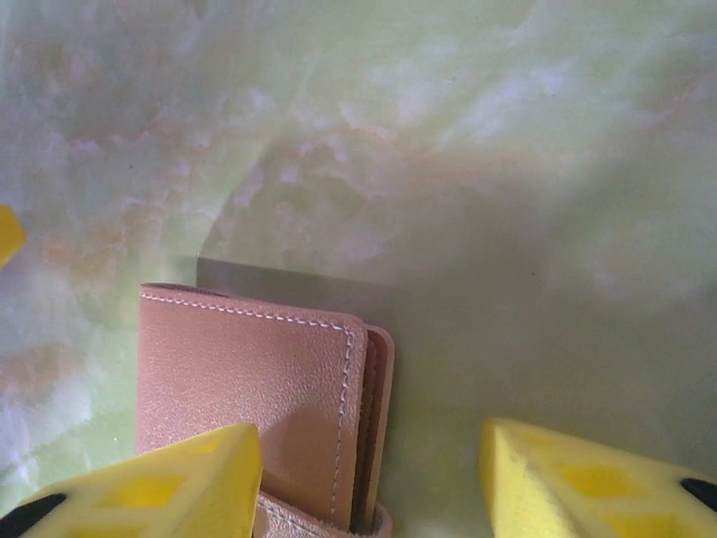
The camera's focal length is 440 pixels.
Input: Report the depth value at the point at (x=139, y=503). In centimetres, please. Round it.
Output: Somewhere near 7 centimetres.
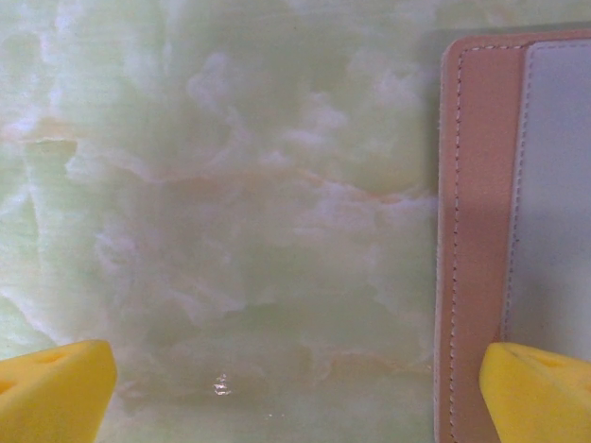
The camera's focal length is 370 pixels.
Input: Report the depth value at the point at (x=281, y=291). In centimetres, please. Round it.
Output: Somewhere near 10 centimetres.
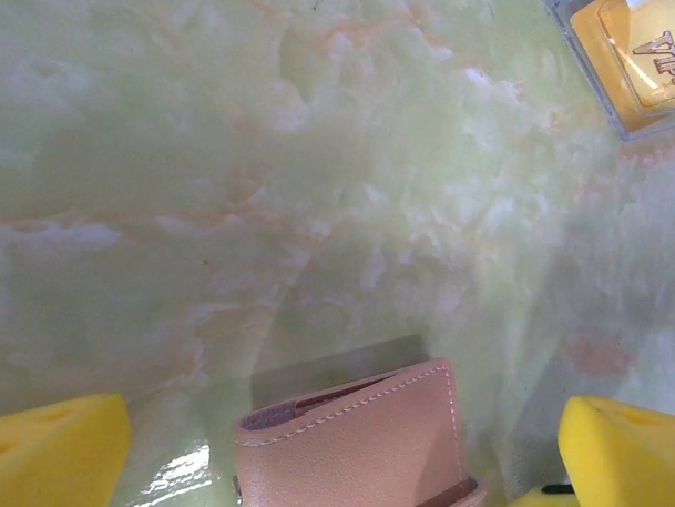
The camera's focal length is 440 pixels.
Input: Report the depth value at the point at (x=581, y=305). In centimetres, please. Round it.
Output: Somewhere near 22 centimetres.
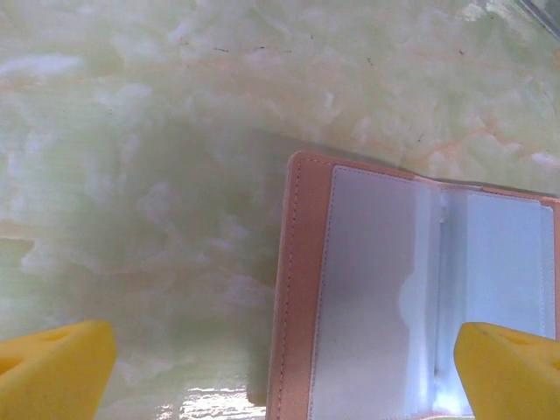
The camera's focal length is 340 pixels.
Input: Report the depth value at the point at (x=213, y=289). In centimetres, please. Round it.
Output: Somewhere near 13 centimetres.
